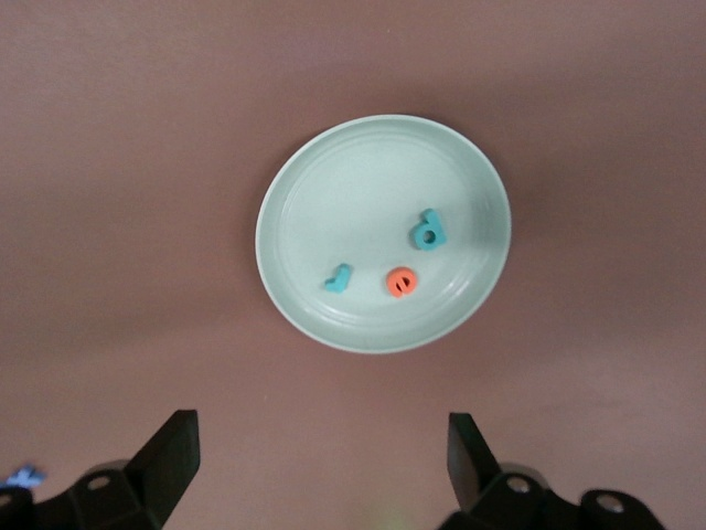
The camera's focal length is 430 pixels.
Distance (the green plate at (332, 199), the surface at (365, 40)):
4.4in.
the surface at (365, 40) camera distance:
11.3in.
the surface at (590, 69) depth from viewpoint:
12.1in.
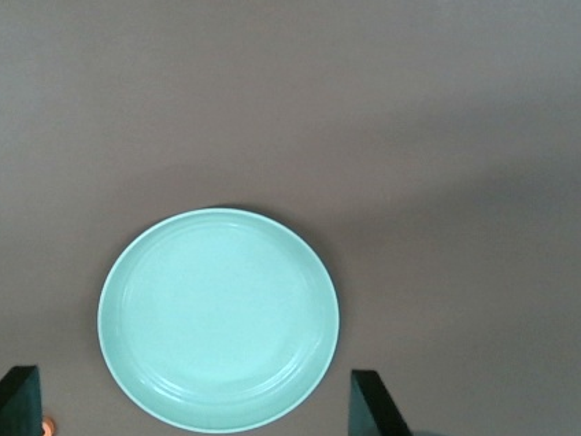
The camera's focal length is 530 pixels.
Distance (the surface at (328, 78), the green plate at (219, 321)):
8.7in.
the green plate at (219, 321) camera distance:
18.0in.
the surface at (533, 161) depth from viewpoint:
18.0in.
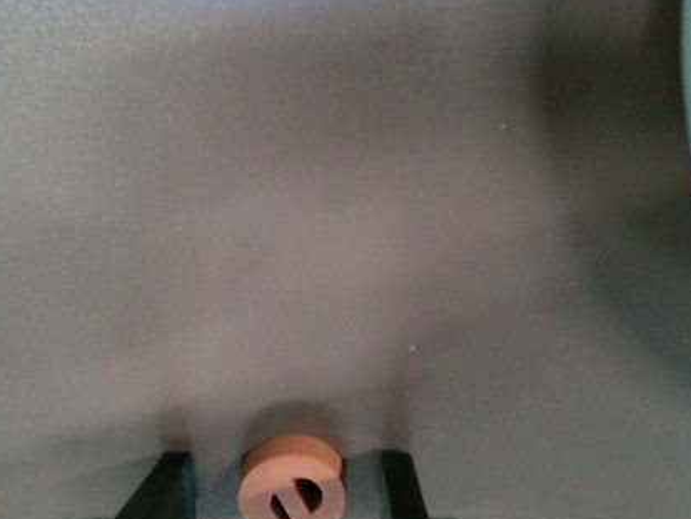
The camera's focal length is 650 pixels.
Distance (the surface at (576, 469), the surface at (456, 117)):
3.7in.
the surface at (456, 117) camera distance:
5.0in.
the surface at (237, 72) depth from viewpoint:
4.8in.
